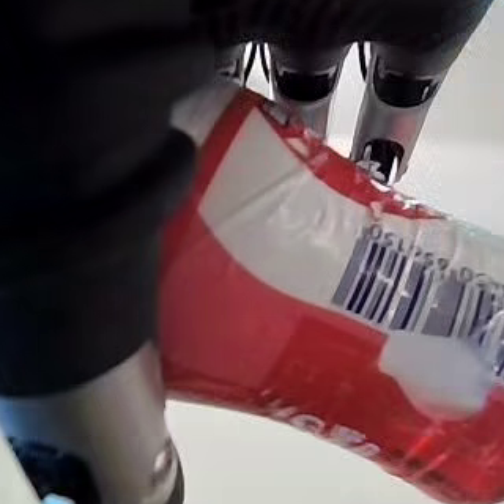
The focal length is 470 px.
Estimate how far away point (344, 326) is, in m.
0.085
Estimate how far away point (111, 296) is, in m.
0.061
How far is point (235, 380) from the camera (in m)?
0.086
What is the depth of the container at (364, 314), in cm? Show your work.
True size ≈ 5.0 cm
Edges: (318, 434), (409, 200)
Size in the image = sqrt((409 - 318)^2 + (434 - 200)^2) = 251 px
Distance = focal length * true size / size in the image = 470 * 5.0 / 251 = 9.4 cm
